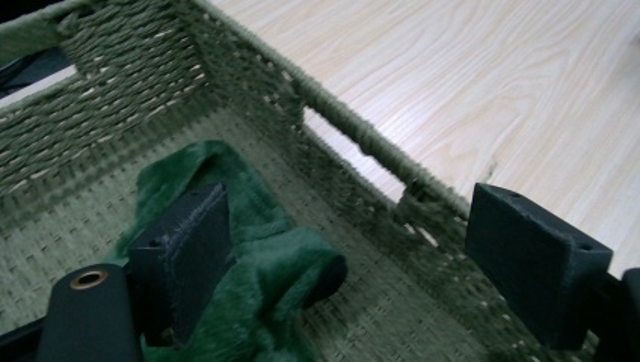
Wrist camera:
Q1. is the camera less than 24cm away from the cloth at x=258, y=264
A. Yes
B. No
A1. A

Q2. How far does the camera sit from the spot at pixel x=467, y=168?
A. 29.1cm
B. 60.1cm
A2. A

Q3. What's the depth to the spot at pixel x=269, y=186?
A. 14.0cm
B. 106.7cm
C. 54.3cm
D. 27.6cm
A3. D

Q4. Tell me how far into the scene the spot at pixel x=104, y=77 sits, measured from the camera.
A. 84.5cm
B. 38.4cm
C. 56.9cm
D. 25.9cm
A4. D

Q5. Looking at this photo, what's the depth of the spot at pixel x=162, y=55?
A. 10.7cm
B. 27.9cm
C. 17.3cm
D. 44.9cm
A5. B

